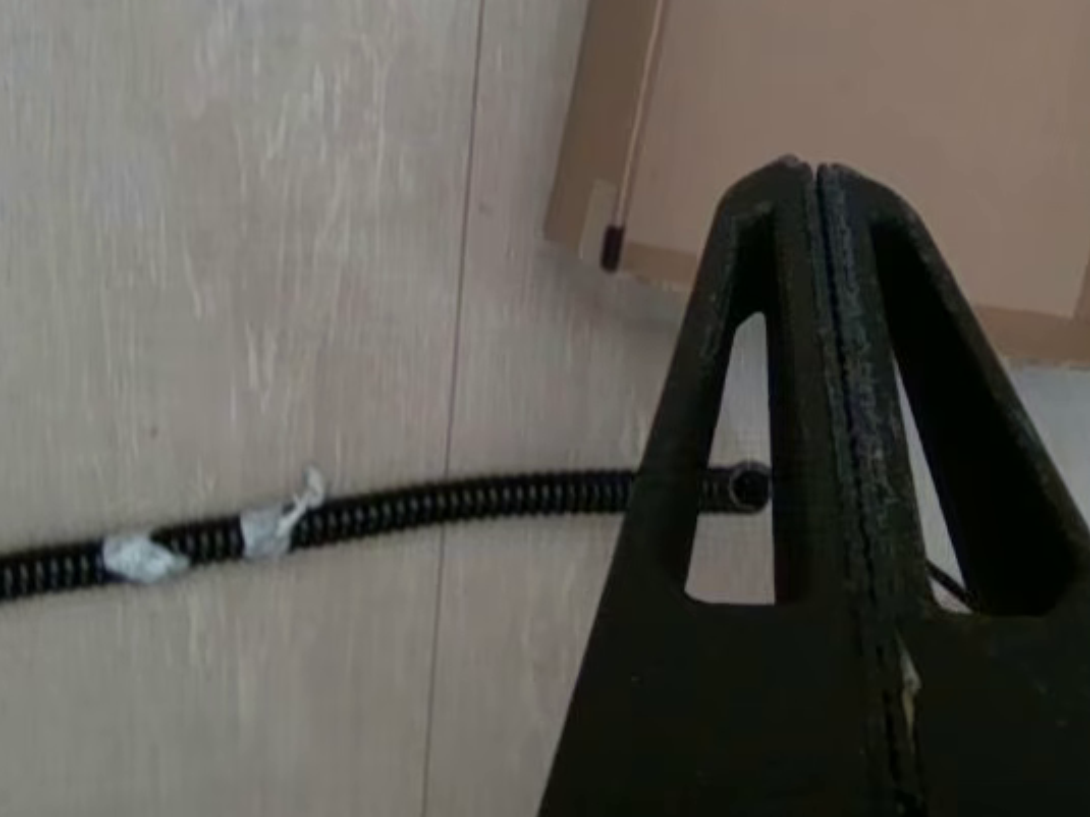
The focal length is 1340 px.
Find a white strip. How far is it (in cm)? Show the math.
Position in the image: (265, 520)
Opposite edges: (242, 548), (325, 490)
Size in pixels = sqrt((325 - 242)^2 + (548 - 490)^2) = 101 px
Actual size ≈ 4.3 cm
Depth = focal length * actual size / size in pixels = 1340 * 4.3 / 101 = 57.0 cm
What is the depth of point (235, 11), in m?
0.572
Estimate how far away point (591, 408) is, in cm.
64.1
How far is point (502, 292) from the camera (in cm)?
62.3
